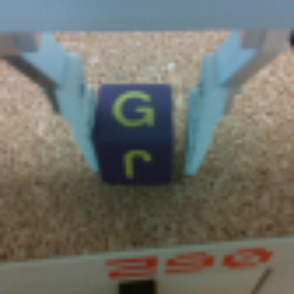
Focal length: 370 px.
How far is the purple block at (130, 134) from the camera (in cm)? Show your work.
Actual span ≈ 3.5 cm
Endpoints: (96, 134), (169, 134)
Span in pixels = 169 - 96 = 73 px
Depth = focal length × actual span / span in pixels = 370 × 3.5 / 73 = 17.7 cm
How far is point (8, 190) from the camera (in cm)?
18.4
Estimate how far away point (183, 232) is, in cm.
16.9
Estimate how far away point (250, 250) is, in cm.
17.7
